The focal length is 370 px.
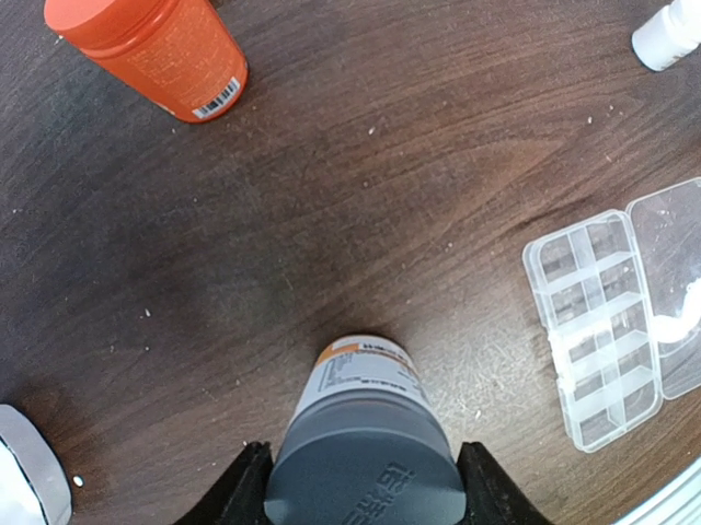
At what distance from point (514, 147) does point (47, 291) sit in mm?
309

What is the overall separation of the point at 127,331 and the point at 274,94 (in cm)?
16.2

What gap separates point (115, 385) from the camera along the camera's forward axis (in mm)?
192

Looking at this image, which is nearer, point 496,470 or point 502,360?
point 496,470

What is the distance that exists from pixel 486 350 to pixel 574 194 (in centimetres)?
10.0

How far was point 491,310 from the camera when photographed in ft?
0.600

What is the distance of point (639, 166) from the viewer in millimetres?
176

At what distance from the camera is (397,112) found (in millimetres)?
180

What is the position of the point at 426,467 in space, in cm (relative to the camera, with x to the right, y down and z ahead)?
(1.4, 4.2, 7.2)

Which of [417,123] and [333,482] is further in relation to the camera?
[417,123]

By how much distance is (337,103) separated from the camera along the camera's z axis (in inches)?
7.10

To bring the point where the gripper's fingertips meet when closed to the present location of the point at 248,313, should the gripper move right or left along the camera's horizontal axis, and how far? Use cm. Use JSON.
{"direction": "left", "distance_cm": 6.0}

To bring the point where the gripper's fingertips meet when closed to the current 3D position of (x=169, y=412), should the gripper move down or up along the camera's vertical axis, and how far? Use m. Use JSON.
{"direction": "down", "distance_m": 0.031}

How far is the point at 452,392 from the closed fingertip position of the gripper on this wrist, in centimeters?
10.5

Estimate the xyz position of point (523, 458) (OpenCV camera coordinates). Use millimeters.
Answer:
(97, 110, 186)

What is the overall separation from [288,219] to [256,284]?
38mm

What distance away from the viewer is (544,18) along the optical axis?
17.3 centimetres

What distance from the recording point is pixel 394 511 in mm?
69

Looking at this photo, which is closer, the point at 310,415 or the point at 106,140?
the point at 310,415

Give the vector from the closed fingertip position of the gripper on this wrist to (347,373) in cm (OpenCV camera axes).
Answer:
(-0.5, -2.1, 2.0)

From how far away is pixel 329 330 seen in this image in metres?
0.186

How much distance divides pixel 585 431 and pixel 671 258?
0.401 feet

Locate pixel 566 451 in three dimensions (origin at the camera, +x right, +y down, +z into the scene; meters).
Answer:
(0.127, 0.109, 0.185)

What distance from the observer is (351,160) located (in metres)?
0.182

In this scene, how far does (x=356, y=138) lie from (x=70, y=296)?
0.206 m
